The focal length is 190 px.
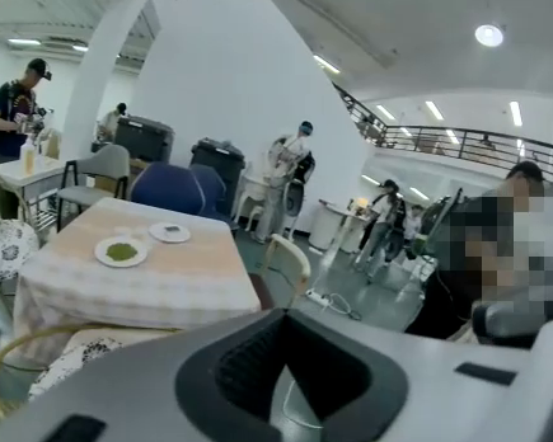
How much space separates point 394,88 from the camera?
406.0 cm

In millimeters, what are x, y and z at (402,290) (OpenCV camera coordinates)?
(2044, 1152, 2683)

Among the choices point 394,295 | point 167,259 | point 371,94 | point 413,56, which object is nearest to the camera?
point 167,259

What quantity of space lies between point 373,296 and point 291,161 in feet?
6.619

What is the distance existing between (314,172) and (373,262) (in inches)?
69.43

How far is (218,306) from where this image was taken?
0.451 m

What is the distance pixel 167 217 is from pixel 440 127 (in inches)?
229.73

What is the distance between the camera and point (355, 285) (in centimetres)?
238.3

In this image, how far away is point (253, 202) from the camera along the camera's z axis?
2.673m

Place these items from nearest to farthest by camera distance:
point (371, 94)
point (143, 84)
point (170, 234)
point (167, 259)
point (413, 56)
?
point (167, 259), point (170, 234), point (143, 84), point (413, 56), point (371, 94)

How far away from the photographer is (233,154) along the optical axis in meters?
1.895

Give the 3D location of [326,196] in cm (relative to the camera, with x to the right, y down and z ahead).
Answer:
(90.3, -45.3, 339.5)

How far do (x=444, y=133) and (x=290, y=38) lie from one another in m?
4.249

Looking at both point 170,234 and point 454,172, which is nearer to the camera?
point 170,234

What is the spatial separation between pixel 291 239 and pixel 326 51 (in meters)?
5.410

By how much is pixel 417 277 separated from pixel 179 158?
4897 mm

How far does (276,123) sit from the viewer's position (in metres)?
2.635

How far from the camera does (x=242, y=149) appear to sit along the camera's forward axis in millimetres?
2597

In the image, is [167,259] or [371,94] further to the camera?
[371,94]

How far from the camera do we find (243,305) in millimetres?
487

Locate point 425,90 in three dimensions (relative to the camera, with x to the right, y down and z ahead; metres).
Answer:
(3.744, -3.307, 3.477)

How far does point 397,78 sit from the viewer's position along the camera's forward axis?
385.5cm

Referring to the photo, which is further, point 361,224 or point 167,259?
point 361,224
